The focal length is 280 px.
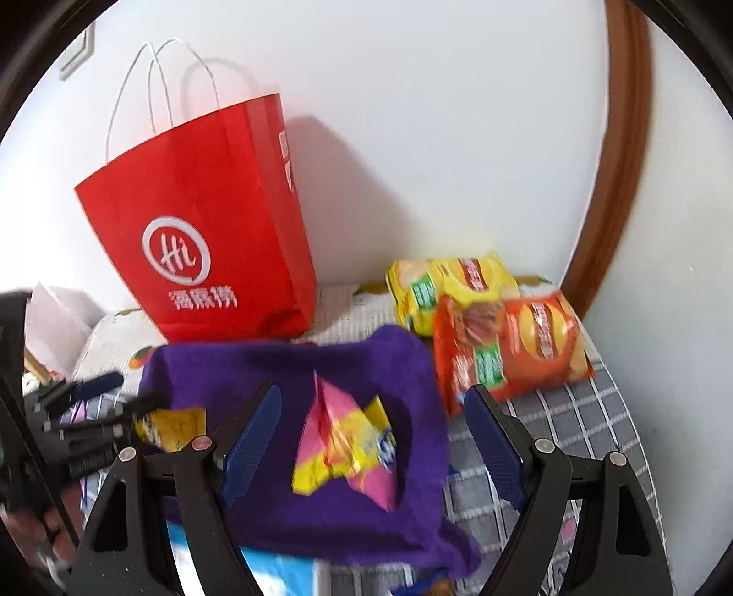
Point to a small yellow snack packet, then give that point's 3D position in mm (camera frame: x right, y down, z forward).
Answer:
(172, 427), at (-200, 115, 214)

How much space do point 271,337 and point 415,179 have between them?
262mm

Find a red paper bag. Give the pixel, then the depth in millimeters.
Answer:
(206,239), 218 millimeters

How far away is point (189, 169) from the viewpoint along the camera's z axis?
0.17 meters

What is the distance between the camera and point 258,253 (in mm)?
239

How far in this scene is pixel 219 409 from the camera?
267 mm

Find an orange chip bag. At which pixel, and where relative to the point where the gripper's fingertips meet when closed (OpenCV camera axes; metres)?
[513,349], offset (0.137, 0.000, 0.121)

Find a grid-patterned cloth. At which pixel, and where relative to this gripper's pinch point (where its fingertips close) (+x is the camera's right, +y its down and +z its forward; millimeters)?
(572, 422), offset (218, 84, 104)

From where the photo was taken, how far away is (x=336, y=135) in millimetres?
275

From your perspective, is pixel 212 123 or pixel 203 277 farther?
pixel 203 277

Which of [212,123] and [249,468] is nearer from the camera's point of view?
[249,468]

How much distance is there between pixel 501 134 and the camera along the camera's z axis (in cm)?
27.8

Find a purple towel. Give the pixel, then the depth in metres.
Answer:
(284, 367), 0.292 metres

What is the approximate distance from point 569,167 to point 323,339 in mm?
436

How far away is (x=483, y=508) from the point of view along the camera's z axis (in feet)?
0.62

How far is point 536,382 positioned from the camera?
0.813 feet

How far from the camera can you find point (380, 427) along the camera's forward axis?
0.22m

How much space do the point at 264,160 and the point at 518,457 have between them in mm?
243

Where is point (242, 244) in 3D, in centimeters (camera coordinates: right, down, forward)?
(-11.6, -6.0, 22.9)

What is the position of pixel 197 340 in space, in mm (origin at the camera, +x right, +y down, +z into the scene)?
(-230, 38, 321)

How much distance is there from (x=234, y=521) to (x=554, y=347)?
357 millimetres

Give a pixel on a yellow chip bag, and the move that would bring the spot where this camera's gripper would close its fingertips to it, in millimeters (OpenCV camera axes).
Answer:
(449, 284), offset (88, -67, 186)

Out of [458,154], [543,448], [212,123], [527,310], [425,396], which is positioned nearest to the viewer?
[543,448]
